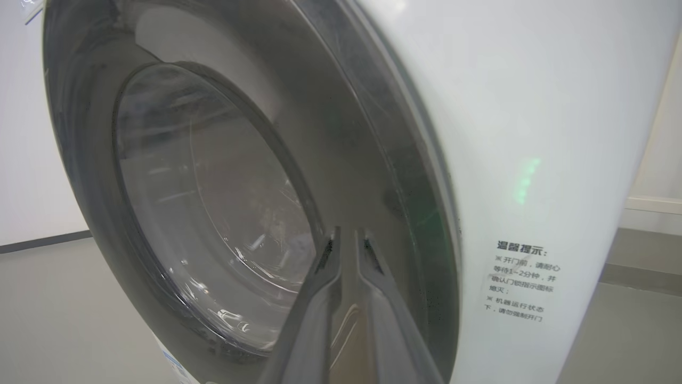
**Question:** Report the depth value at pixel x=594, y=55. Roughly is fine.
**Answer:** Approximately 82mm.

**Question:** From the camera, how far is pixel x=497, y=89? Roughly is fine.
**Answer:** Approximately 97mm.

**Question:** Let me know the depth of pixel x=561, y=76. Roughly is fine.
**Answer:** Approximately 87mm.

